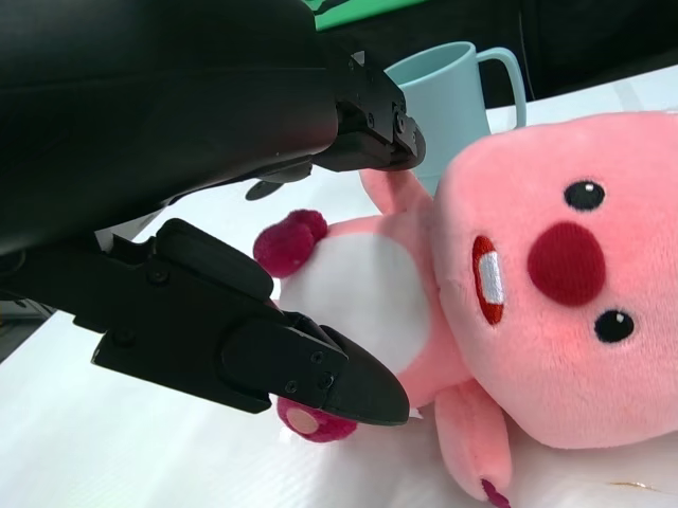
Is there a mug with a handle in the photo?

Yes, there is.

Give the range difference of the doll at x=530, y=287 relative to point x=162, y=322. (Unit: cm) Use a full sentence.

The doll at x=530, y=287 is farther from the camera than point x=162, y=322 by 4.0 cm.

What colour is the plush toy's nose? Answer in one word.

Red

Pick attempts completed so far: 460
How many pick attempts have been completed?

460 pick attempts

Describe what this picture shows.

A black robot gripper is positioned over a pink plush toy lying on a white surface, with a light blue mug behind it.

